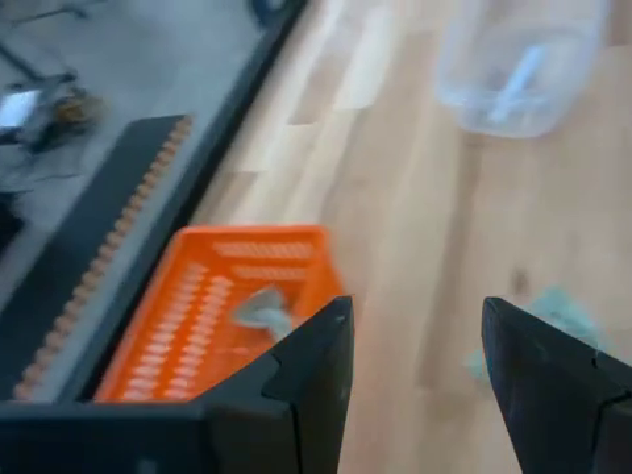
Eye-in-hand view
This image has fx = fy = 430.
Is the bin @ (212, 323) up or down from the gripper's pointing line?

down

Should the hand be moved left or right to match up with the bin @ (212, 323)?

left

